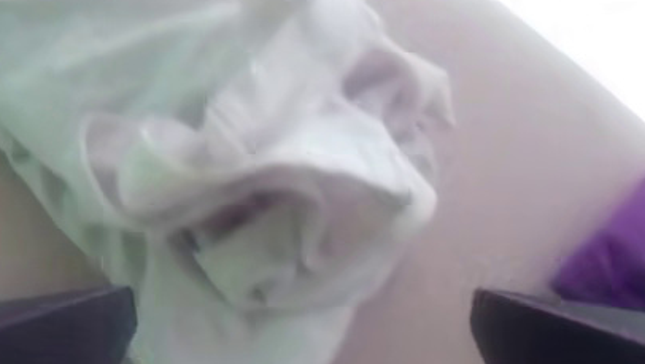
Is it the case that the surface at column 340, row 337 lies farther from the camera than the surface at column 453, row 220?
No
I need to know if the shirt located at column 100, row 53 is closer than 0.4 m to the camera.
Yes
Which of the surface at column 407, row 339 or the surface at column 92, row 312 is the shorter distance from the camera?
The surface at column 92, row 312
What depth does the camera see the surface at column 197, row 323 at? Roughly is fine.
About 0.22 m
